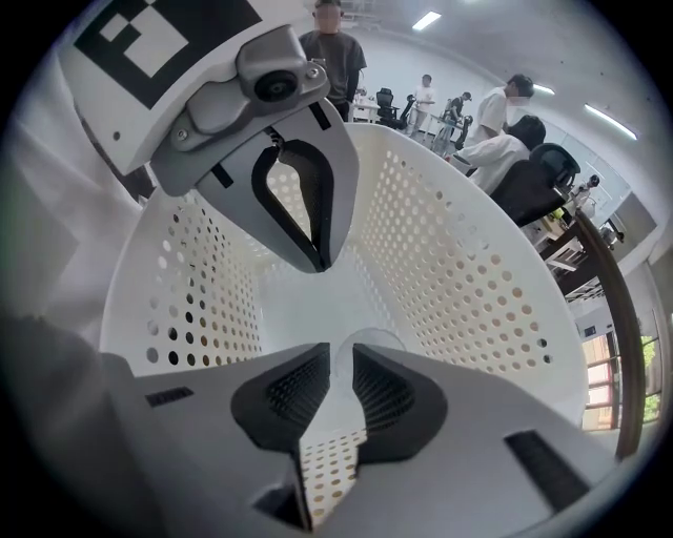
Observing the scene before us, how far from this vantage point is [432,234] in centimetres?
17.8

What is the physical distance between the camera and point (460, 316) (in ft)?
0.537

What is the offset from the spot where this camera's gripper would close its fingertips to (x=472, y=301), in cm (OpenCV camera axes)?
(15.2, -1.5, 3.7)

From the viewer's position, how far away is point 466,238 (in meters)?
0.135

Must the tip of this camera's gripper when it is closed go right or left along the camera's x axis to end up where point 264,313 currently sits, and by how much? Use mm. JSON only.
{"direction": "left", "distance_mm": 144}

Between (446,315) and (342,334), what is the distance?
18.4 cm

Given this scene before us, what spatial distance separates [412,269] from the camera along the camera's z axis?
9.04 inches

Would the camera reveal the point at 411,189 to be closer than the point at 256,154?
No

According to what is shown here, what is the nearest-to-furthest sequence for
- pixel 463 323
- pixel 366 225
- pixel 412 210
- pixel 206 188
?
pixel 206 188 → pixel 463 323 → pixel 412 210 → pixel 366 225

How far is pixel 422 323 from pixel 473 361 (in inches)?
3.94

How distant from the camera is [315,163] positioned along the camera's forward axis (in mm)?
105

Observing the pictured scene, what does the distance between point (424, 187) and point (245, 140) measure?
18.1cm

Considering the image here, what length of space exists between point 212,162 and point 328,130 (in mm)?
80

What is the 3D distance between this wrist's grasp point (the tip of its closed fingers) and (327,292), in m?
0.217

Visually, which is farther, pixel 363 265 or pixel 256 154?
pixel 363 265

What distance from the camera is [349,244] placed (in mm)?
368

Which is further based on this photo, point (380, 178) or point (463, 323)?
point (380, 178)

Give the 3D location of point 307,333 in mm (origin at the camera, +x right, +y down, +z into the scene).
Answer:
(-62, 127, 286)

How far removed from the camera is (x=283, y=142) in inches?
3.44

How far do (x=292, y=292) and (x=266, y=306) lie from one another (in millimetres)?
60

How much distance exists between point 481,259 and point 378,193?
0.607 feet

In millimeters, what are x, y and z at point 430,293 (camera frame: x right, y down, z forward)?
(127, 38, 206)

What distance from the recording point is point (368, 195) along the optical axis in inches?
10.68

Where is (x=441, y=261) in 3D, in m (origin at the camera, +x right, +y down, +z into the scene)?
(0.124, -0.007, 0.177)

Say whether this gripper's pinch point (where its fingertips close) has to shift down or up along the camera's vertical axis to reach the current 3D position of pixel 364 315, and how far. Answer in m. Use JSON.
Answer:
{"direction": "down", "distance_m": 0.045}

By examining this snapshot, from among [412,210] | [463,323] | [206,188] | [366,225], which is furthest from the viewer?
[366,225]

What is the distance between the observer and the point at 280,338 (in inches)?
10.85
